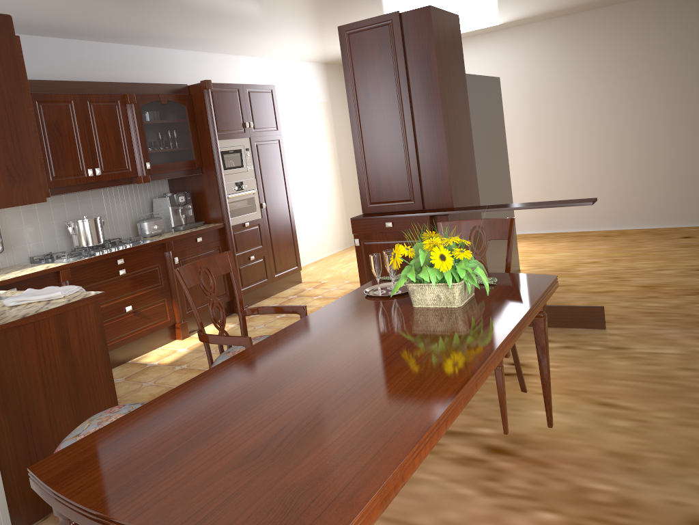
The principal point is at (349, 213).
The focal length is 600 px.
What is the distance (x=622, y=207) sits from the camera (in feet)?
22.3

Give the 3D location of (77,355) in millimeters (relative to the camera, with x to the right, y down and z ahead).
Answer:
(-1185, 613, 2628)

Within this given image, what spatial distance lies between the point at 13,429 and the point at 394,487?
1978mm

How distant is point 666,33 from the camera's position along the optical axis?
6.31m

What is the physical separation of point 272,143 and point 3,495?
13.4 feet

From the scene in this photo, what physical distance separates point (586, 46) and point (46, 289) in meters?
6.03

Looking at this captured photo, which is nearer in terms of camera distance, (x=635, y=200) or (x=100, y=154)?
(x=100, y=154)

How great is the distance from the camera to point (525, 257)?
6057 millimetres

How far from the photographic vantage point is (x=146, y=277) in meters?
4.52

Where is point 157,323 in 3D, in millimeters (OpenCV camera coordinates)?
(-1462, 832, 4592)

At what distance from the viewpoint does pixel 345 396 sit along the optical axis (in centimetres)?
137

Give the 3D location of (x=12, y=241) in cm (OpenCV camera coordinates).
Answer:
(-238, 19, 426)

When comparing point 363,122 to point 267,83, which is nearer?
point 363,122

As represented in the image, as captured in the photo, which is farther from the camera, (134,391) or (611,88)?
(611,88)

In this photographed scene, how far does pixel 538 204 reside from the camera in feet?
12.4

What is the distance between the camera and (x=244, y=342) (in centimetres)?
219

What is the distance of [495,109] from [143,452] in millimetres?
4572

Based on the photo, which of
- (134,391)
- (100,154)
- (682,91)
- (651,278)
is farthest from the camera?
(682,91)

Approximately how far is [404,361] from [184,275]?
115 cm

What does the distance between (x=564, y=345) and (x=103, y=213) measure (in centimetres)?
362

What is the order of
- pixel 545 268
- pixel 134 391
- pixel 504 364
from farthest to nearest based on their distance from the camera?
pixel 545 268, pixel 134 391, pixel 504 364

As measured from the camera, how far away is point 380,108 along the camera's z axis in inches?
172

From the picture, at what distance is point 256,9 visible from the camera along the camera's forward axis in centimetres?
460
